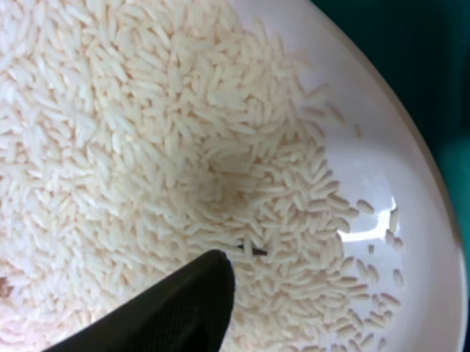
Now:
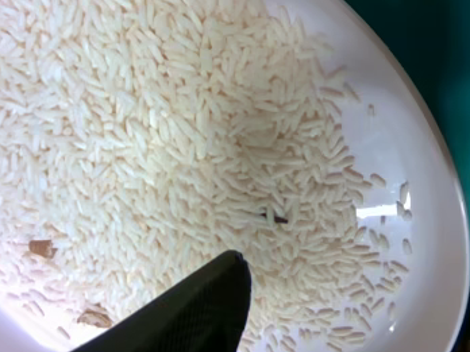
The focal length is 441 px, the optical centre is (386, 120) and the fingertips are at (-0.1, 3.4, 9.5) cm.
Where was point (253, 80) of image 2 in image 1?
[226, 100]
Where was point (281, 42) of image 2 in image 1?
[257, 59]
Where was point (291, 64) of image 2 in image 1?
[268, 82]
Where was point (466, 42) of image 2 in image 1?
[458, 58]
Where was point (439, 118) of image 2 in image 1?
[430, 141]
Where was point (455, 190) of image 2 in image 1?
[448, 219]
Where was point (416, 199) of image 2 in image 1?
[407, 227]
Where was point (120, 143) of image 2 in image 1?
[81, 171]
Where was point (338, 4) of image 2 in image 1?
[318, 18]
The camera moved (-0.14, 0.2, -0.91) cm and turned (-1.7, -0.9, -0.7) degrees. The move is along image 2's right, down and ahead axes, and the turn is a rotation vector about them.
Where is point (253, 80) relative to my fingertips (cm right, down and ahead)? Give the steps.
Same point in image 1: (226, 100)
Lens distortion: small
Corrected for the turn = (226, 100) rotated by (1.7, 0.9, 0.7) degrees = (234, 85)
Shift in x = 234 − 253 = -19 px
Pixels from centre = 234 − 386 = -152 px
Depth = (focal length × move right − pixels from centre × move ahead) / shift = (441 × (-0.14) − (-152) × (-0.91)) / (-19) = (-61.74 − 138.32) / (-19) = -200.06 / (-19) = 10.5 cm
Right of the camera = (x − centre x) × depth / focal length = (253 − 386) × 10.5 / 441 = -3.2 cm
Down from the camera = (y − centre y) × depth / focal length = (80 − 120) × 10.5 / 441 = -1.0 cm
Offset = (right, down, depth) − fingertips = (-3.2, -1.0, 10.5) − (-0.1, 3.4, 9.5) = (-3.1, -4.4, 1.0) cm
Would the fingertips close on that exact spot? no
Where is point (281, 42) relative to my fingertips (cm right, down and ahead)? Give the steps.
Same point in image 1: (257, 59)
Lens distortion: small
Corrected for the turn = (257, 59) rotated by (1.7, 0.9, 0.7) degrees = (265, 44)
Shift in x = 265 − 281 = -16 px
Pixels from centre = 265 − 386 = -121 px
Depth = (focal length × move right − pixels from centre × move ahead) / shift = (441 × (-0.14) − (-121) × (-0.91)) / (-16) = (-61.74 − 110.11) / (-16) = -171.85 / (-16) = 10.7 cm
Right of the camera = (x − centre x) × depth / focal length = (281 − 386) × 10.7 / 441 = -2.5 cm
Down from the camera = (y − centre y) × depth / focal length = (42 − 120) × 10.7 / 441 = -1.9 cm
Offset = (right, down, depth) − fingertips = (-2.5, -1.9, 10.7) − (-0.1, 3.4, 9.5) = (-2.4, -5.3, 1.2) cm
Would the fingertips close on that exact spot? no
